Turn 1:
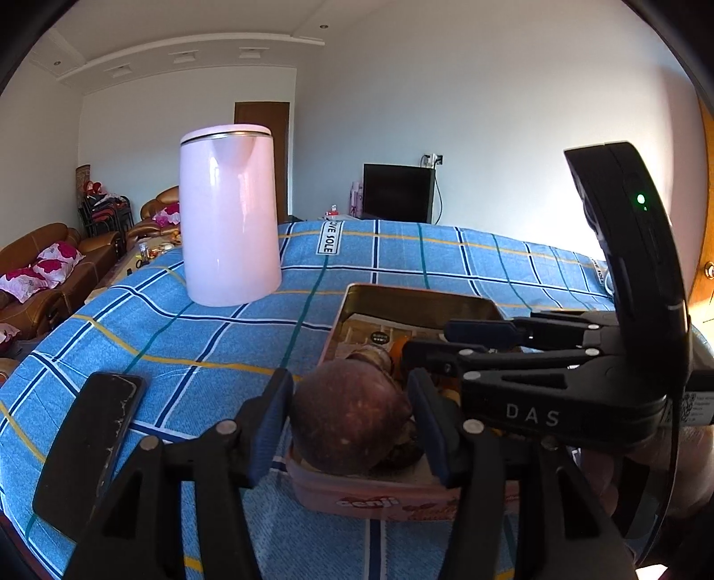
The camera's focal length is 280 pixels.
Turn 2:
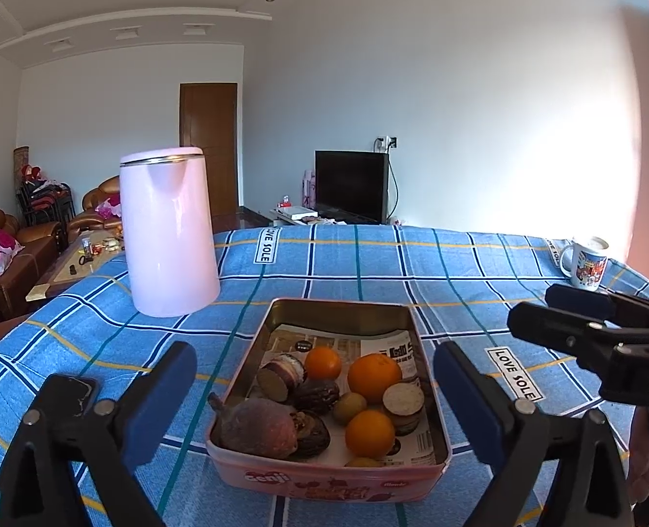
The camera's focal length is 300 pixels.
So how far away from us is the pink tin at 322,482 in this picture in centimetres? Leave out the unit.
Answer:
13.9
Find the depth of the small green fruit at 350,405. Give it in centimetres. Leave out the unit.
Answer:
20.8
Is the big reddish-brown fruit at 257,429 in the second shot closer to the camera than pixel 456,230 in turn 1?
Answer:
Yes
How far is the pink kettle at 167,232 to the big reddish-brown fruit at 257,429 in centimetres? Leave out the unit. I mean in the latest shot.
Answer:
27.1
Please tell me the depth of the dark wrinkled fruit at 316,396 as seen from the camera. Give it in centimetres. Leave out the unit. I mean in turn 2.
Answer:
21.5
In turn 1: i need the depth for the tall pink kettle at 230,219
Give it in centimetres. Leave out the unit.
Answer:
27.6
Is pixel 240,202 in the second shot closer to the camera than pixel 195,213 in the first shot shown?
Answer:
No
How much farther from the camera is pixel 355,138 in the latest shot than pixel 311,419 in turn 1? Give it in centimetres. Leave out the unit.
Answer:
198.0
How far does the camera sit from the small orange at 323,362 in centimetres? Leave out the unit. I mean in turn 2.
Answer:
25.2
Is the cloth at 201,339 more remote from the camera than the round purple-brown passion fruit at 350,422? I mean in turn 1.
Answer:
Yes
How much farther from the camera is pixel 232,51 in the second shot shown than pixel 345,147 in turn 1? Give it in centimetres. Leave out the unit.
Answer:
93.8
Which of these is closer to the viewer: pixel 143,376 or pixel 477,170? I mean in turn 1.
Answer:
pixel 143,376
